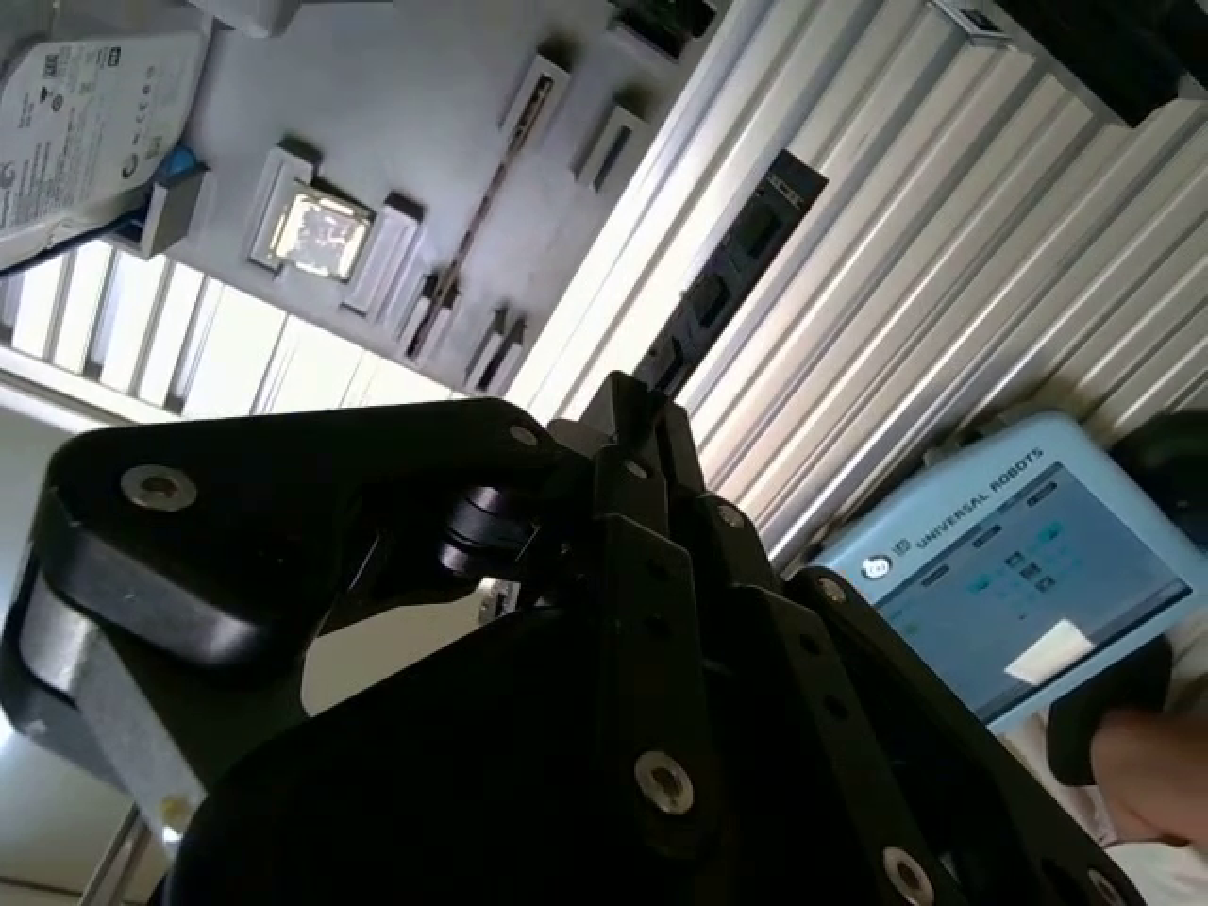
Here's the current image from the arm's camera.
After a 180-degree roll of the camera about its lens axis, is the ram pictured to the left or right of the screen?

right

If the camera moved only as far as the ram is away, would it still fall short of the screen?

yes

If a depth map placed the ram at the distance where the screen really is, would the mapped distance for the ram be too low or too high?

too high

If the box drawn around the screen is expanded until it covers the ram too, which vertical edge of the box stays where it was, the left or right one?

right

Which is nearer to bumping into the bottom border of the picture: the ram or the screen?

the screen

